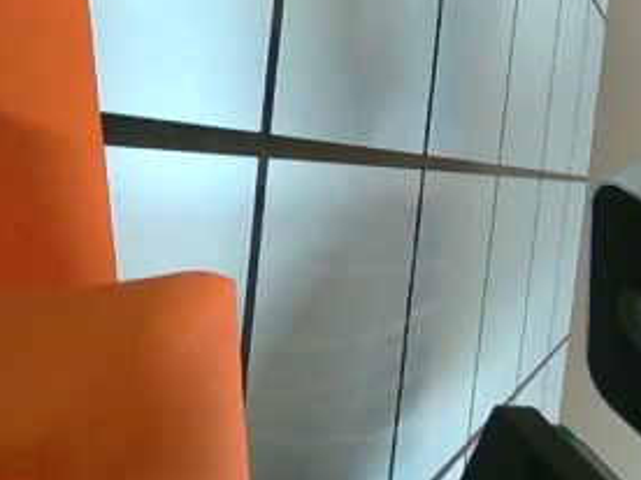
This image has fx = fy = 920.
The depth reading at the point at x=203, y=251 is five inches.
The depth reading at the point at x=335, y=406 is eight inches.
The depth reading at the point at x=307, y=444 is seven inches.
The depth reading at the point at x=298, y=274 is seven inches.
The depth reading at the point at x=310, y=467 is eight inches.
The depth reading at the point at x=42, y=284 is four inches.
